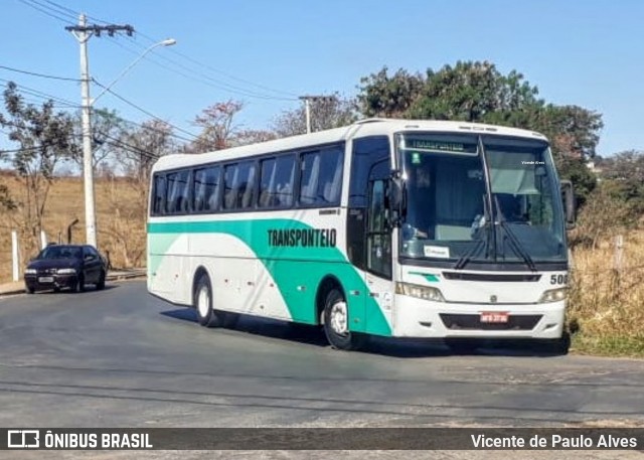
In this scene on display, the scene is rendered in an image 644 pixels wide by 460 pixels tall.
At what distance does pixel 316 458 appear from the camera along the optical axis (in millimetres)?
8250

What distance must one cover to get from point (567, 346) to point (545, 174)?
279 cm

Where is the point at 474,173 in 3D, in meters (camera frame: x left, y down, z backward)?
(-2.10, -0.78, -14.93)

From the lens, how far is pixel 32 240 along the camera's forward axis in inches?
1881

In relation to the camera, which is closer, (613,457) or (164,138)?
(613,457)

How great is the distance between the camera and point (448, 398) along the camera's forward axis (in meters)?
11.2

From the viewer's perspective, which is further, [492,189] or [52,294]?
[52,294]

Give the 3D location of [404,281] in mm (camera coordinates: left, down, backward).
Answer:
(-1101, 689, -14547)

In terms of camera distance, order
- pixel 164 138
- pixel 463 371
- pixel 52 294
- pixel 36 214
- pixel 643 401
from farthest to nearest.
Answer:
pixel 164 138
pixel 36 214
pixel 52 294
pixel 463 371
pixel 643 401

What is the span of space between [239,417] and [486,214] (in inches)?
227

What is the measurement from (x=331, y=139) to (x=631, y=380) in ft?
20.3

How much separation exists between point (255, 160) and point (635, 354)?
741 centimetres

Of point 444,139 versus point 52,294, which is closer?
point 444,139

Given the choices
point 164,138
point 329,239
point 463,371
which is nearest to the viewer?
point 463,371

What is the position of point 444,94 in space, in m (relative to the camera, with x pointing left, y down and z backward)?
(-4.65, -5.17, -41.25)

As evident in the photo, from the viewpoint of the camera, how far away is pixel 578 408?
1048 centimetres

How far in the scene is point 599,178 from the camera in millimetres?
47031

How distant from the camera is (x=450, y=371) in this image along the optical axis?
535 inches

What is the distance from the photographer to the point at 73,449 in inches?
346

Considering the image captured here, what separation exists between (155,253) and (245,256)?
4977 mm

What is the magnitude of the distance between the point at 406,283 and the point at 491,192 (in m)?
1.73

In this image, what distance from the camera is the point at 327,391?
38.8ft

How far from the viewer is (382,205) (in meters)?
14.9
